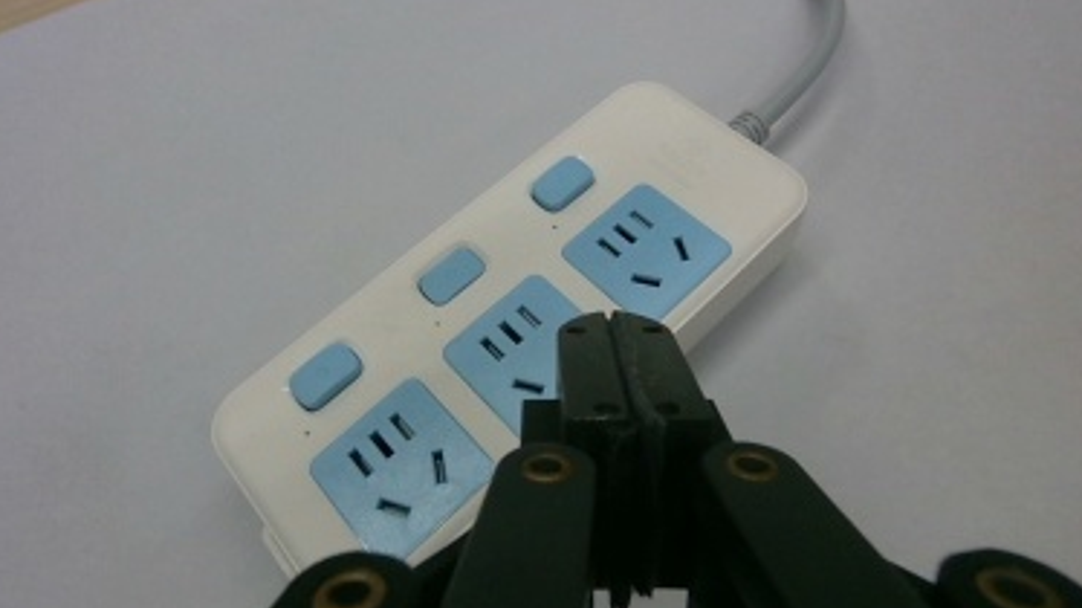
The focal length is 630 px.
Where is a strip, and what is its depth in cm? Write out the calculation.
Position in the image: (380, 322)
Opposite edges: (264, 527), (750, 144)
Apparent size = √((750 − 264)² + (527 − 144)²) = 619 px
Actual size ≈ 16.5 cm
Distance from the camera = focal length × actual size / apparent size = 630 × 16.5 / 619 = 16.8 cm
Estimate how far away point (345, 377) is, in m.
0.16
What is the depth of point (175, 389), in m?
0.20
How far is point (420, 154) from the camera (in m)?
0.23
